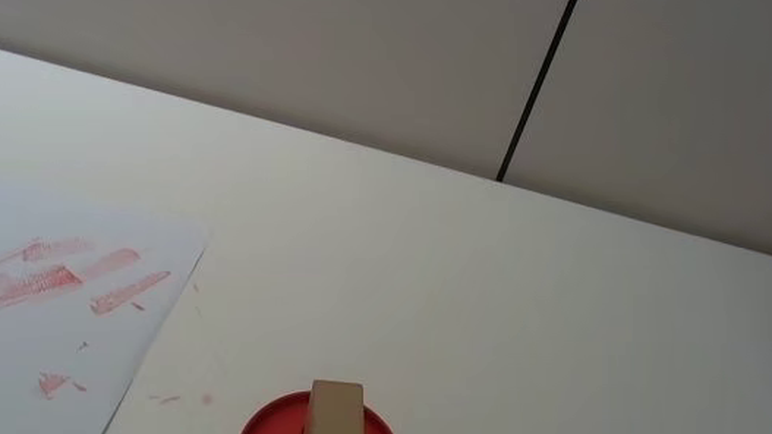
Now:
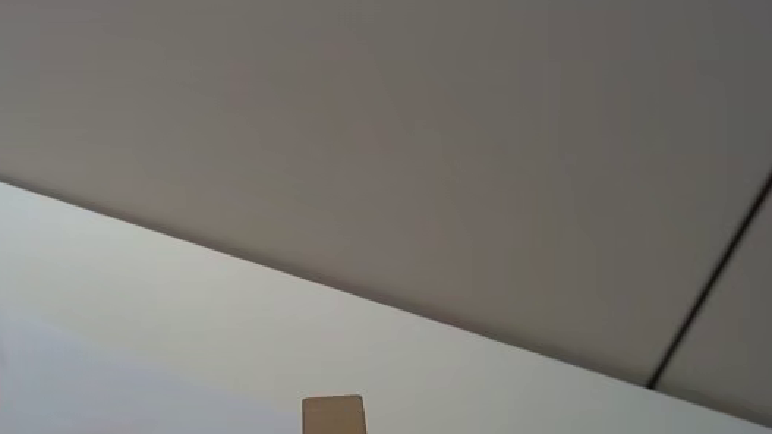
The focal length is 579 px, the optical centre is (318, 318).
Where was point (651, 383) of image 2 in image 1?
[499, 176]
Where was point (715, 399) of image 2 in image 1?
[552, 188]
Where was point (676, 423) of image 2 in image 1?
[514, 208]
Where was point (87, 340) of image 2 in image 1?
out of view
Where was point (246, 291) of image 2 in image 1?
[87, 100]
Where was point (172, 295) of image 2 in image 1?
[0, 105]
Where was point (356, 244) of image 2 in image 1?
[202, 43]
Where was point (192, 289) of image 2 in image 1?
[24, 99]
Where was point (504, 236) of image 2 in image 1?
[350, 22]
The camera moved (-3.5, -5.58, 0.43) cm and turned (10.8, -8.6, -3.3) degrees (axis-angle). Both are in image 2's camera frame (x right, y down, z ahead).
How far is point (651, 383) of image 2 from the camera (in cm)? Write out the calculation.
Same point in image 1: (499, 176)
Lens distortion: small
With the camera's turn undone = (499, 176) rotated by (-10.8, 8.6, 3.3) degrees = (599, 296)
Shift in y = 296 - 383 = -87 px
Pixels from centre = 296 - 318 = -22 px
Depth = (focal length * move down - pixels from centre * move ahead) / shift = (579 * (-5.58) - (-22) * 0.43) / (-87) = (-3230.82 - (-9.46)) / (-87) = -3221.36 / (-87) = 37.0 cm
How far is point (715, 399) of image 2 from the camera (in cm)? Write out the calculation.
Same point in image 1: (552, 188)
Lens distortion: small
With the camera's turn undone = (552, 188) rotated by (-10.8, 8.6, 3.3) degrees = (658, 311)
Shift in y = 311 - 399 = -88 px
Pixels from centre = 311 - 318 = -7 px
Depth = (focal length * move down - pixels from centre * move ahead) / shift = (579 * (-5.58) - (-7) * 0.43) / (-88) = (-3230.82 - (-3.01)) / (-88) = -3227.81 / (-88) = 36.7 cm
